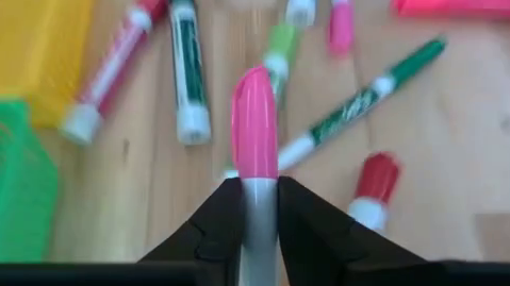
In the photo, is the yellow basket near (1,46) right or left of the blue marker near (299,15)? left
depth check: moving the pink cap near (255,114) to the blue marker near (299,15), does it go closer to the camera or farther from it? farther
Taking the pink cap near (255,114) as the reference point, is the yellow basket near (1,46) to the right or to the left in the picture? left
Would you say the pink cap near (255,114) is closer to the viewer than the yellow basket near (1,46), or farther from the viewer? closer
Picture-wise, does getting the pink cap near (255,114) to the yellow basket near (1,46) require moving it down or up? up
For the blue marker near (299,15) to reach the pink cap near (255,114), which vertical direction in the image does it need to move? down
